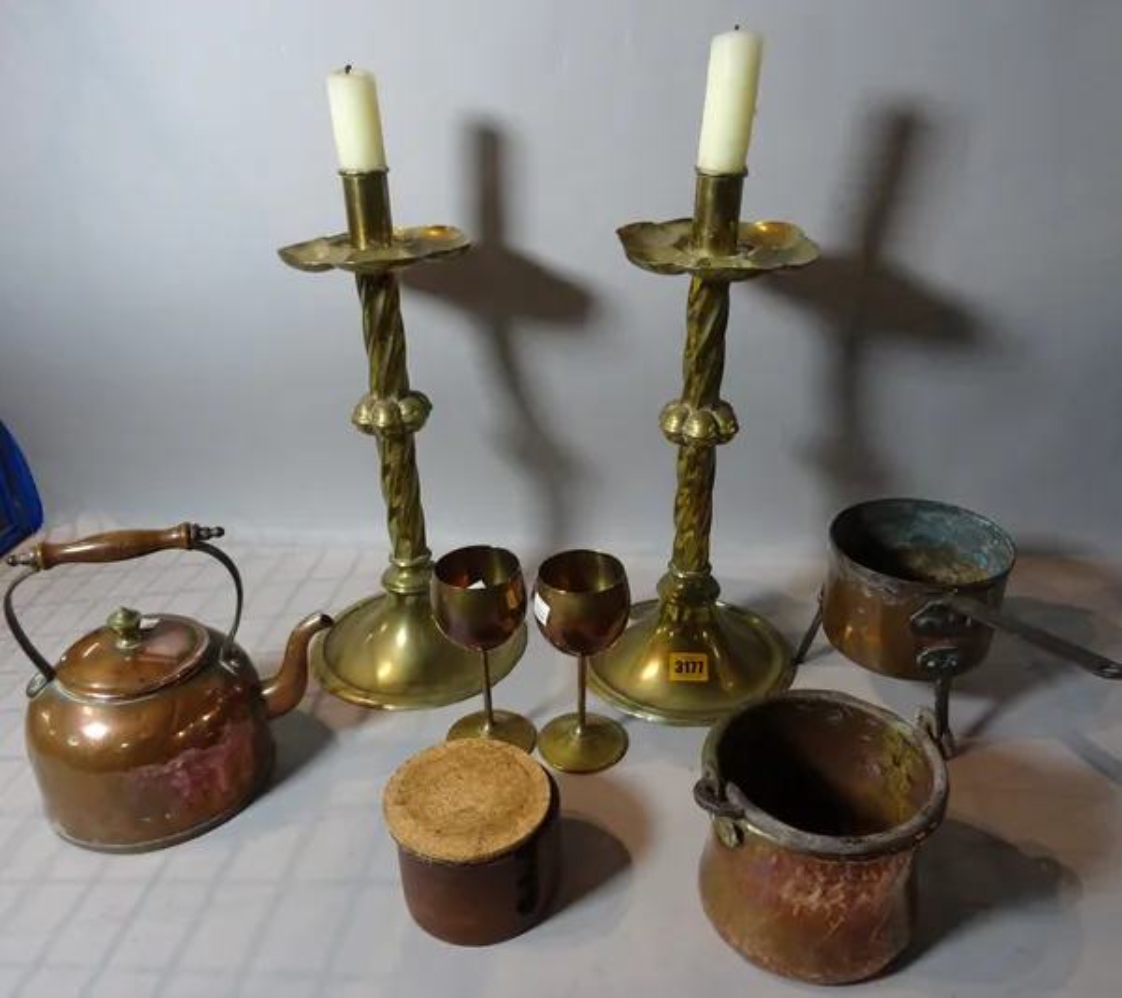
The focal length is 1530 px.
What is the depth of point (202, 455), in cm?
149.7
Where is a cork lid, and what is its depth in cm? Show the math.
Position in the image: (466, 800)
Opposite edges: (386, 813), (548, 789)
Apparent size = sqrt((548 - 386)**2 + (813 - 789)**2) = 164 px
Physical size ~ 11.1 cm
Depth = focal length * physical size / apparent size = 1530 * 11.1 / 164 = 103.6 cm
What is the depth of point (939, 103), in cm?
126.3
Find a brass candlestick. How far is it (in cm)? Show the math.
Position in the image: (687, 612)
Opposite edges: (683, 724), (717, 174)
Apparent size = sqrt((717 - 683)**2 + (724 - 174)**2) = 551 px
Physical size ~ 44.5 cm
Depth = focal length * physical size / apparent size = 1530 * 44.5 / 551 = 123.6 cm
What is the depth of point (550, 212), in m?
1.329
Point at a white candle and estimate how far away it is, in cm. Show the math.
Position in the image: (730, 101)
Opposite edges: (719, 172), (739, 30)
Apparent size = sqrt((739 - 719)**2 + (172 - 30)**2) = 143 px
Physical size ~ 10.1 cm
Depth = focal length * physical size / apparent size = 1530 * 10.1 / 143 = 108.1 cm
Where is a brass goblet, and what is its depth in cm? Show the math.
Position in the image: (582, 634)
Opposite edges: (582, 552), (582, 770)
Apparent size = 770 - 552 = 218 px
Physical size ~ 16.7 cm
Depth = focal length * physical size / apparent size = 1530 * 16.7 / 218 = 117.2 cm
